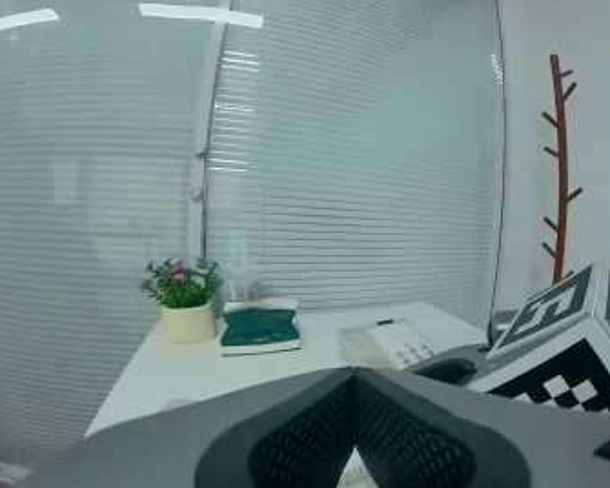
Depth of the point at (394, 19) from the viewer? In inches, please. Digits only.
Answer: 29.2
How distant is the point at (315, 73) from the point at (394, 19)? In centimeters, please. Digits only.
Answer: 38.5
